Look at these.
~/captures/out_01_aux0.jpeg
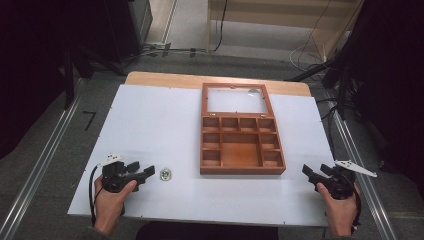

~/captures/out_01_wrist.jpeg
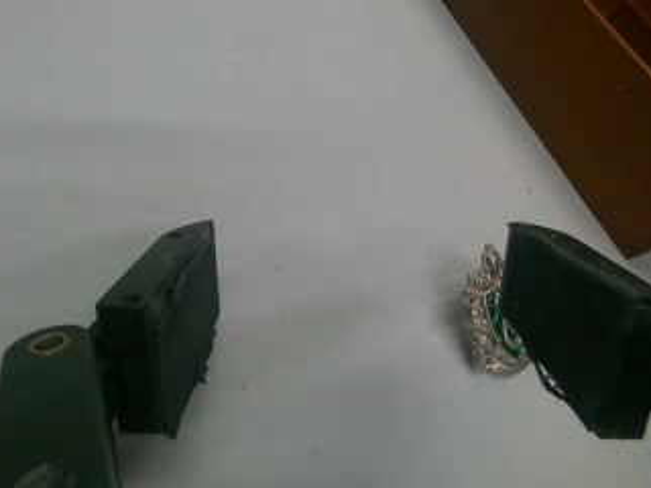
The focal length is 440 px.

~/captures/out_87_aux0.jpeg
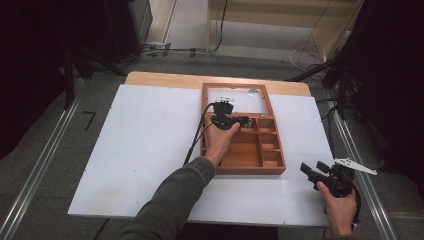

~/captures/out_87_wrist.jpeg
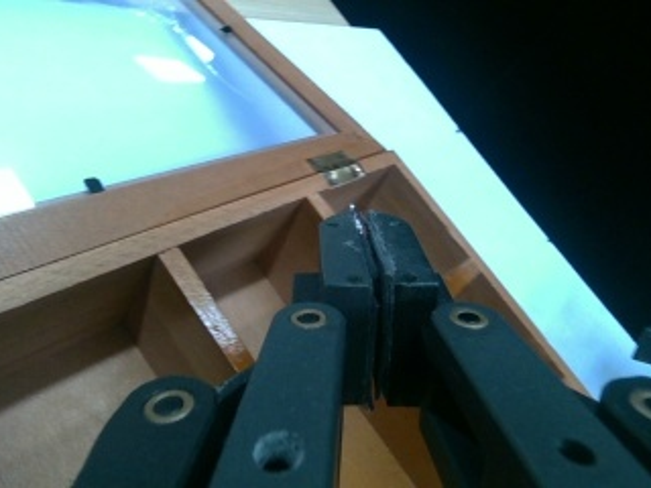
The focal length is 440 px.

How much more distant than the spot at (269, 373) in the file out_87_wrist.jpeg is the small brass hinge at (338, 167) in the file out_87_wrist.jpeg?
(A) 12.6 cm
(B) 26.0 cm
(A) 12.6 cm

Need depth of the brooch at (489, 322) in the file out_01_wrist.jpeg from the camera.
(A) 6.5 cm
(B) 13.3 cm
(B) 13.3 cm

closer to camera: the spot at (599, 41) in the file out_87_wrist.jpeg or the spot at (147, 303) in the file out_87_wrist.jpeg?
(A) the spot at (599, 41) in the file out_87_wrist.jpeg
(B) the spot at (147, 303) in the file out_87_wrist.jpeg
(B) the spot at (147, 303) in the file out_87_wrist.jpeg

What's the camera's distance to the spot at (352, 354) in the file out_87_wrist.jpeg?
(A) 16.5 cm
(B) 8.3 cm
(B) 8.3 cm

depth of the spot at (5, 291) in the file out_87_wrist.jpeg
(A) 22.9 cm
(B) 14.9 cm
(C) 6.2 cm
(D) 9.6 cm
(D) 9.6 cm

